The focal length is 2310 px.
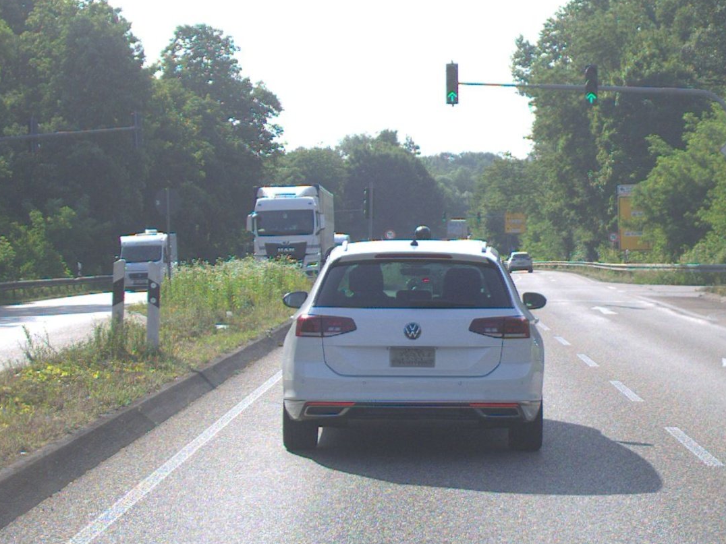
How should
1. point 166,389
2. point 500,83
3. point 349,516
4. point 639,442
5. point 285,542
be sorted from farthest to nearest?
1. point 500,83
2. point 166,389
3. point 639,442
4. point 349,516
5. point 285,542

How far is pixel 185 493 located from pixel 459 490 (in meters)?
1.64

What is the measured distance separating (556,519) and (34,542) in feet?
9.30

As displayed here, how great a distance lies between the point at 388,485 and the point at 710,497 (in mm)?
1992

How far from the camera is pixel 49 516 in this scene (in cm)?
1242

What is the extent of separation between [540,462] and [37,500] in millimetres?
3847

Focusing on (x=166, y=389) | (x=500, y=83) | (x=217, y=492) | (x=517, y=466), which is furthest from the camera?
(x=500, y=83)

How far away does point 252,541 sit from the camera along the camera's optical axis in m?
11.4

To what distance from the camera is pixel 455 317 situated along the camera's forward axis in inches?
567

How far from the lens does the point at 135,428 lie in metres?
16.7

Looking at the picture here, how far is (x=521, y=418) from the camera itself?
14.4 m

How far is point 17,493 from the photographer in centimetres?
1244

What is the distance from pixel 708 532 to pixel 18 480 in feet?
12.7

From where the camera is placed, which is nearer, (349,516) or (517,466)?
(349,516)

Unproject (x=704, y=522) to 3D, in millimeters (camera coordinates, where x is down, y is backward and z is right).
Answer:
(1336, -12382, 1835)

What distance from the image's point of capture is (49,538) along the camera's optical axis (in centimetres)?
1163

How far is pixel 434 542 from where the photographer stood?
11.4 m

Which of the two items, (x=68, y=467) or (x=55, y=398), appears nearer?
(x=68, y=467)

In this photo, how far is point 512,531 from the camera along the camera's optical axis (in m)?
12.0

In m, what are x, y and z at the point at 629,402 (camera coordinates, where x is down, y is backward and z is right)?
(1.18, -21.13, 2.44)

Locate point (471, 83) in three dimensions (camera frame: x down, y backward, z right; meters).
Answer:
(-5.20, -64.06, 3.01)

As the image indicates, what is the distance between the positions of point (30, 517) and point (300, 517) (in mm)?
1456

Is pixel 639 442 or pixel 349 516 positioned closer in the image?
pixel 349 516
